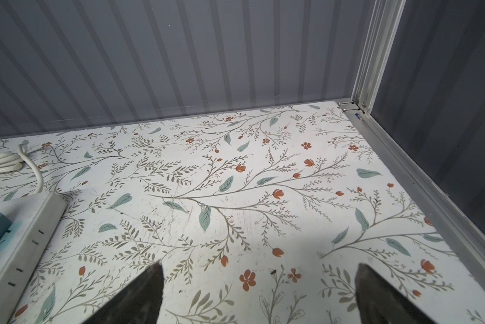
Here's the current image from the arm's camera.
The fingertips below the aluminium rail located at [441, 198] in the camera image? Yes.
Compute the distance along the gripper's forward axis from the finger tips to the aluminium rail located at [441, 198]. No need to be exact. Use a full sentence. In the pointing direction, the distance still to close between the jaws and the aluminium rail located at [441, 198] is 16 centimeters.
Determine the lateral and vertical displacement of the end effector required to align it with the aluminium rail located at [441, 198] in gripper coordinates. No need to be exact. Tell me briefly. The gripper should go 27 centimeters right and 8 centimeters down.
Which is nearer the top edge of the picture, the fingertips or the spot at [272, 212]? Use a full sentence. The spot at [272, 212] is closer to the top edge than the fingertips.
